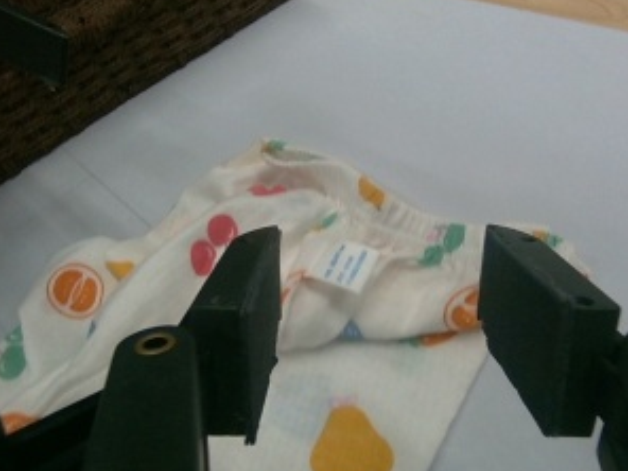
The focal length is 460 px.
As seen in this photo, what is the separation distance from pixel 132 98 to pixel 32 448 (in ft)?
1.169

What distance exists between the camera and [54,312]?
22.3 centimetres

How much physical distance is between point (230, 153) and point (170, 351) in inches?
9.86

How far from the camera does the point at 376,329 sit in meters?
0.199

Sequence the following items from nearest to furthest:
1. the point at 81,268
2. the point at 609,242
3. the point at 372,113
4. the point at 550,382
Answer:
the point at 550,382, the point at 609,242, the point at 81,268, the point at 372,113

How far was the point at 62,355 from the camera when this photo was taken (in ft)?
0.713

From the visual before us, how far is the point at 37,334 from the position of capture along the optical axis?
0.714 ft

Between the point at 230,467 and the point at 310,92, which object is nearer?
the point at 230,467

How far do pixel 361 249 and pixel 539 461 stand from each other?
10.2 cm

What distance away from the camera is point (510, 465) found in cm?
16.0

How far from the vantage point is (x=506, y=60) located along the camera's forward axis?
0.996 ft

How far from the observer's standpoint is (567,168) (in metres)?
0.236

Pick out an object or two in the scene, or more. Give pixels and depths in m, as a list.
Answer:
- fruit-print cloth (315, 300): 0.191 m
- wicker basket (105, 54): 0.344 m

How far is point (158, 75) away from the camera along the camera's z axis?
1.238 ft

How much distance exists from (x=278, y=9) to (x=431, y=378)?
0.360 m

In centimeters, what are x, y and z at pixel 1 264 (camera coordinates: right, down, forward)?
(-18.8, 1.7, 28.5)

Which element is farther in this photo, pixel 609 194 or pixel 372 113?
pixel 372 113

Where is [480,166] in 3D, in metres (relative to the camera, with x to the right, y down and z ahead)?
(0.092, -0.038, 0.250)
